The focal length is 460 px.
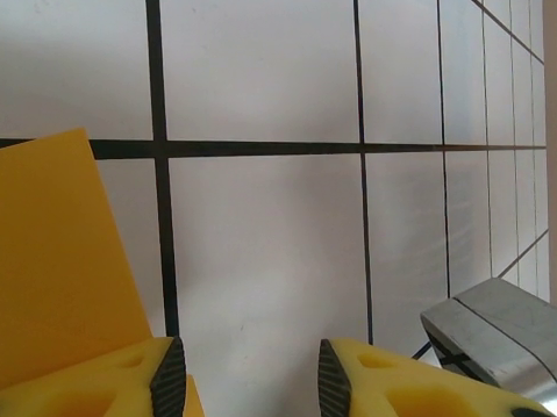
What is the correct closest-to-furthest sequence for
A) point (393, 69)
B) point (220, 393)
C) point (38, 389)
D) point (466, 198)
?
point (38, 389) → point (220, 393) → point (393, 69) → point (466, 198)

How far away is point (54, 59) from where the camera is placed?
8.1 centimetres

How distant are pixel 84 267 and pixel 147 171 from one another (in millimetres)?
25

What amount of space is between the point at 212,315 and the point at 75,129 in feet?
0.19

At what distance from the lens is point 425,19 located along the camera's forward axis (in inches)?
9.33

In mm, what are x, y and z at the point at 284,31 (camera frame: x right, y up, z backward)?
(2, 54, -139)

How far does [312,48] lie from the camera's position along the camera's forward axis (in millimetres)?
151

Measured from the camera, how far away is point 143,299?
0.322ft

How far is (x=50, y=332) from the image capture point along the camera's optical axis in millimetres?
77

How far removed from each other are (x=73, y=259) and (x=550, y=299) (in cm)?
70.8

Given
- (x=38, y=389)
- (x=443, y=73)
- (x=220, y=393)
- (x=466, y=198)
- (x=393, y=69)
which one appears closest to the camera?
(x=38, y=389)

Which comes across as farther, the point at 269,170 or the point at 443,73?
the point at 443,73

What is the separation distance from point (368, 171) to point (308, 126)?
0.04m

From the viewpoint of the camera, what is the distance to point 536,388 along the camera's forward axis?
0.09m

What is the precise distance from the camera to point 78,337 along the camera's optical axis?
8.2cm

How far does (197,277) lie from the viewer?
11.1cm

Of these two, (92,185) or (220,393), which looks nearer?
(92,185)

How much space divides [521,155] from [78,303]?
45.8 cm

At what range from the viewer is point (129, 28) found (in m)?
0.09

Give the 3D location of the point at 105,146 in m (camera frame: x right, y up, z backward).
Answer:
(-0.035, 0.012, -0.090)

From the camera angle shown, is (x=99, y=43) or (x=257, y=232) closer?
(x=99, y=43)

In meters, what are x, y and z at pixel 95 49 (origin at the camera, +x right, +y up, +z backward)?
(-0.036, 0.032, -0.087)

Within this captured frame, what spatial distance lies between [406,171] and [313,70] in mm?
86
